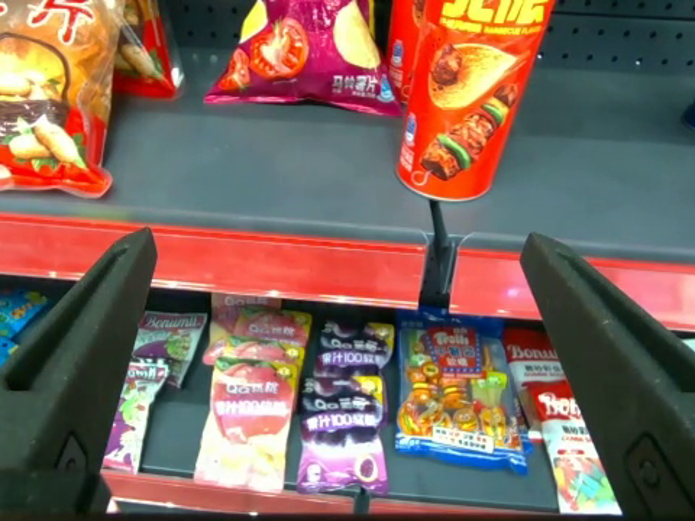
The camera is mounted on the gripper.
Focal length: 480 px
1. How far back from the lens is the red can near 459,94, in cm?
28.1 centimetres
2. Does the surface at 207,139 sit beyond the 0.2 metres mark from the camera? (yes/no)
Yes
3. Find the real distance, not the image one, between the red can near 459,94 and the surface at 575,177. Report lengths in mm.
132 millimetres
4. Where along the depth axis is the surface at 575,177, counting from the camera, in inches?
14.2 inches
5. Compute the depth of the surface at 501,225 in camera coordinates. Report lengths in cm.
30.8 centimetres
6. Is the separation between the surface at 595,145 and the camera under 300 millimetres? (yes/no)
No
